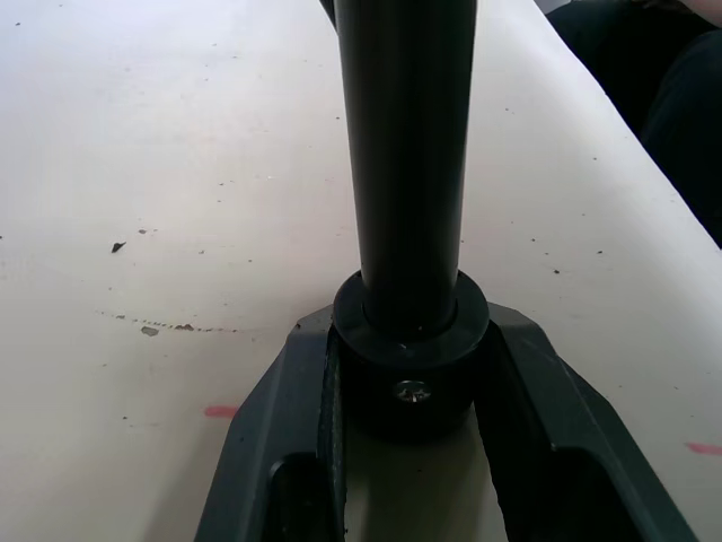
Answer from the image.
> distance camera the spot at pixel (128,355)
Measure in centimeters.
10.2cm
